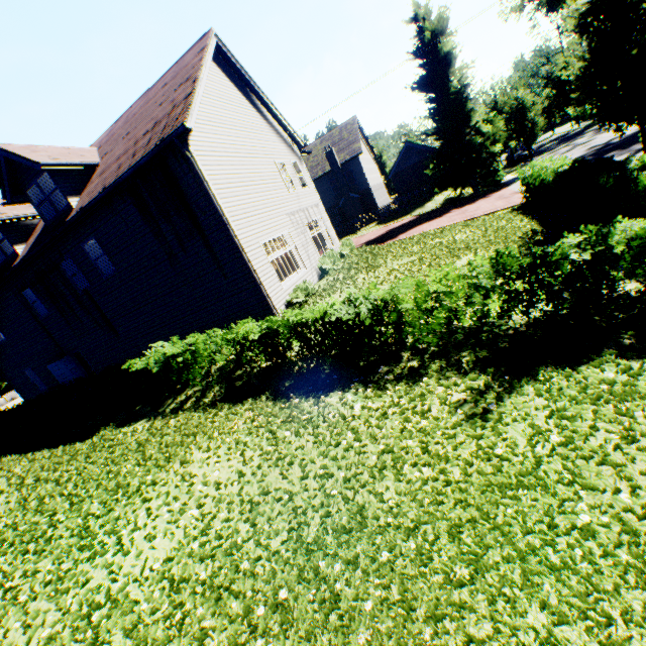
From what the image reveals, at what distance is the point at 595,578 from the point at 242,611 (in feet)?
10.6

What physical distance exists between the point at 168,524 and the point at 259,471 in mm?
1495

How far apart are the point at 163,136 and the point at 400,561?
12.8m

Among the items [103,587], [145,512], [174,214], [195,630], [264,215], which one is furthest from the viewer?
[264,215]

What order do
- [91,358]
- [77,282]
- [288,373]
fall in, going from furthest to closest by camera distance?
[91,358], [77,282], [288,373]

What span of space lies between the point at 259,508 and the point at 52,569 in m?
3.39

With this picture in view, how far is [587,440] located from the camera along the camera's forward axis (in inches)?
148

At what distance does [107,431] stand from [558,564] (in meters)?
10.3

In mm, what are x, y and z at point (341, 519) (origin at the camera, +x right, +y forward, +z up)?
(225, 3900, -2371)

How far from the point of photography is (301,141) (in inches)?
746

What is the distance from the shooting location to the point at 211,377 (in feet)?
31.3

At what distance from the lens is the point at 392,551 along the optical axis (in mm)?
3369

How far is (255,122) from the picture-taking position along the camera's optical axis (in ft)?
50.6

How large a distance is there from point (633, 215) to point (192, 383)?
11859 mm

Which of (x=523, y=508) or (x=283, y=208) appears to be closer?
(x=523, y=508)

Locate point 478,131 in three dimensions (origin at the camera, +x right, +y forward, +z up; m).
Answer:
(12.26, 25.39, 15.04)

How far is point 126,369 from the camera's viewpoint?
10203mm

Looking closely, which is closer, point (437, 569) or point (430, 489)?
point (437, 569)

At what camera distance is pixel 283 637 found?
2.98 meters

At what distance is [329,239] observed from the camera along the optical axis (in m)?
19.7

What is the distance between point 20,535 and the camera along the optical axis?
577 centimetres

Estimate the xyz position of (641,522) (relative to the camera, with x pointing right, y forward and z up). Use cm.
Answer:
(282, 286, -176)

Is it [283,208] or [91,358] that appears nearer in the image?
[283,208]
